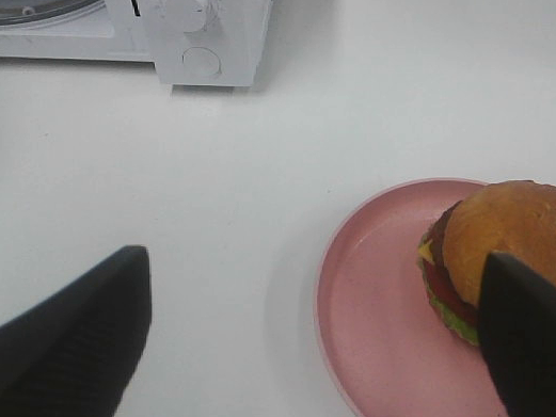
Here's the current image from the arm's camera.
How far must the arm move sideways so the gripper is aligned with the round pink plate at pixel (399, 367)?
52 millimeters to the right
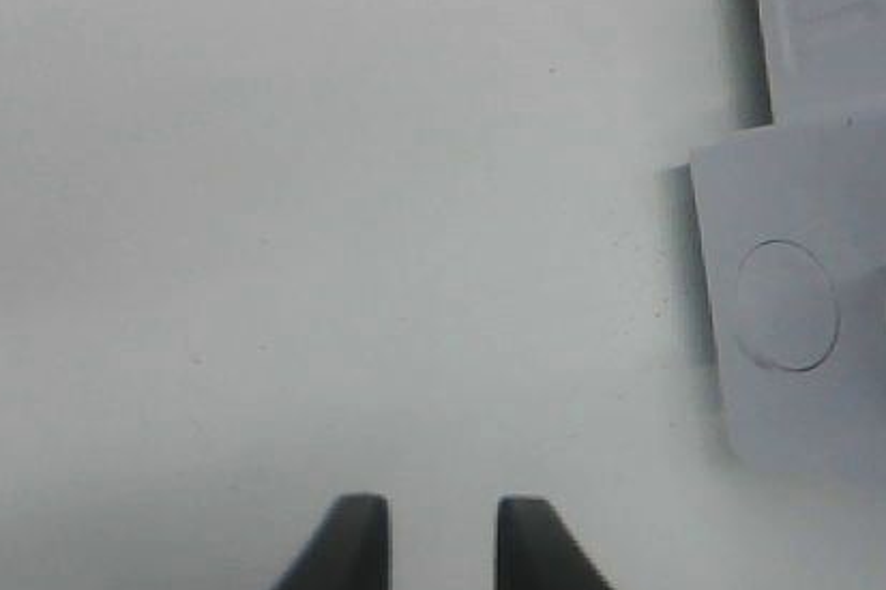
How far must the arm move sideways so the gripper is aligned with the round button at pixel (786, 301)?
93 millimeters to the right
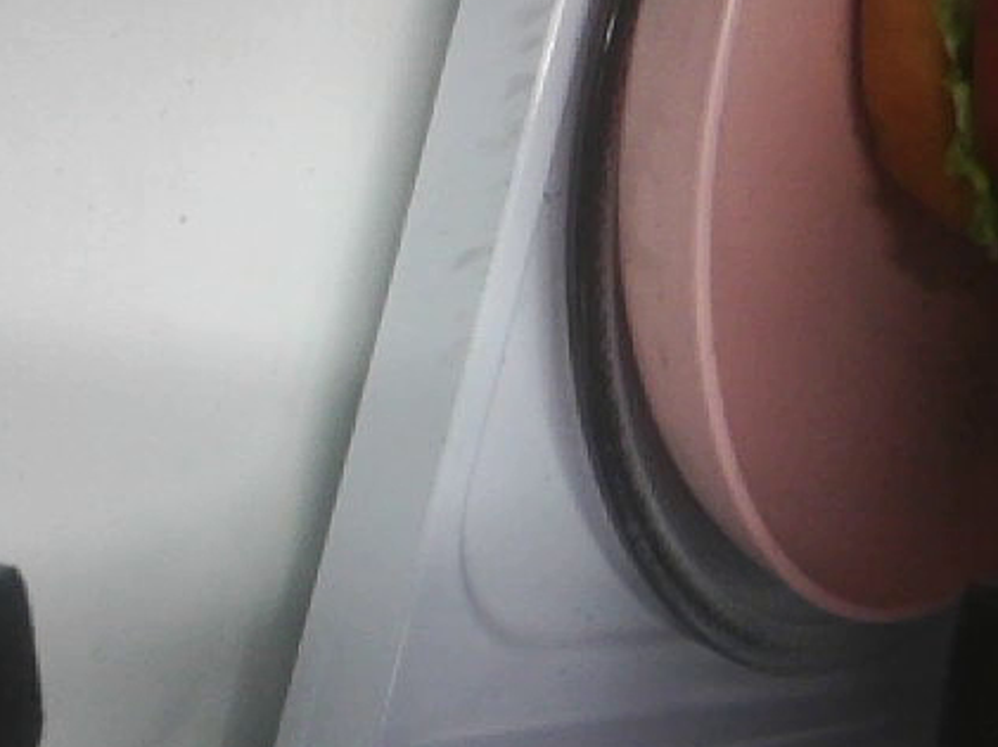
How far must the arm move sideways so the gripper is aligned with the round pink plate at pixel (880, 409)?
93 millimeters to the right
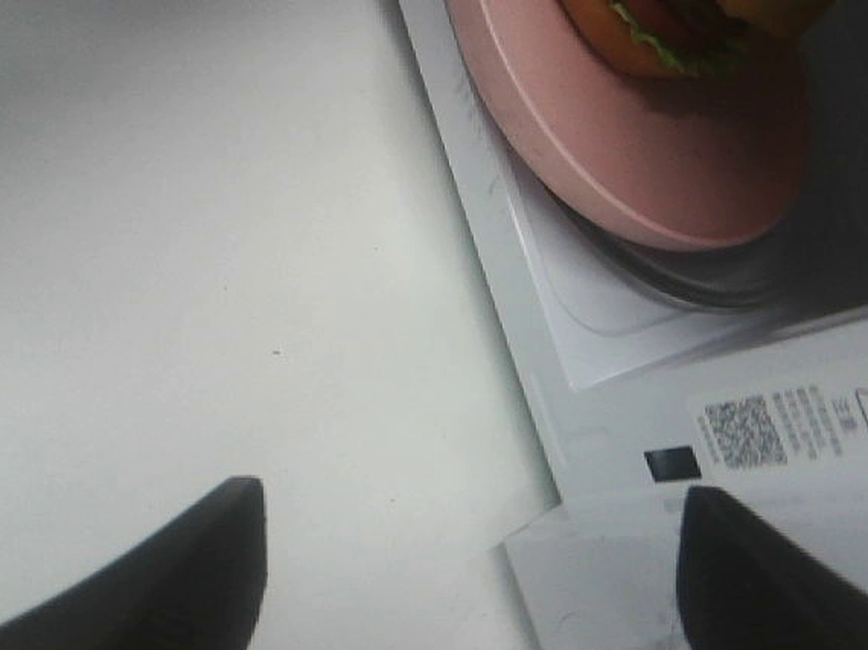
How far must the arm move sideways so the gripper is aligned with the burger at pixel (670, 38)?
86 millimeters to the right
